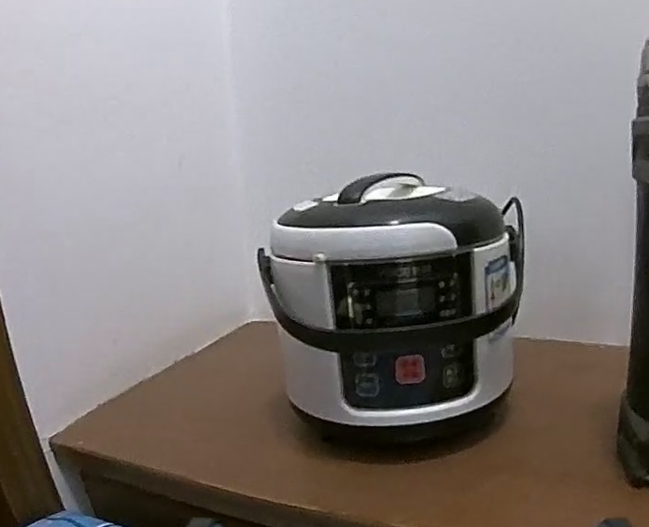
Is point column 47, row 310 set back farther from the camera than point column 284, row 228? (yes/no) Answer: Yes.
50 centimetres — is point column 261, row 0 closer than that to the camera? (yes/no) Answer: No.
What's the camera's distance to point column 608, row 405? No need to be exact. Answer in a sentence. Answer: The distance between the camera and point column 608, row 405 comes out to 49 centimetres.
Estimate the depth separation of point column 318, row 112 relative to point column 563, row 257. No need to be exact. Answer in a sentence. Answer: The front-to-back separation from point column 563, row 257 back to point column 318, row 112 is 12 centimetres.
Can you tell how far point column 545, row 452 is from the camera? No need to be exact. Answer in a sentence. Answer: The distance between the camera and point column 545, row 452 comes out to 42 centimetres.
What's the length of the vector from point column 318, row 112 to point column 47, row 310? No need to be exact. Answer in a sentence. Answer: The segment joining point column 318, row 112 and point column 47, row 310 has a length of 43 centimetres.
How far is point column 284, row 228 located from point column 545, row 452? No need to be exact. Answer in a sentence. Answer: Point column 284, row 228 and point column 545, row 452 are 28 centimetres apart.
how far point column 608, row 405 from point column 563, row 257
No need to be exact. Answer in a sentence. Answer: In the real scene, point column 608, row 405 and point column 563, row 257 are separated by 21 centimetres, point to point.
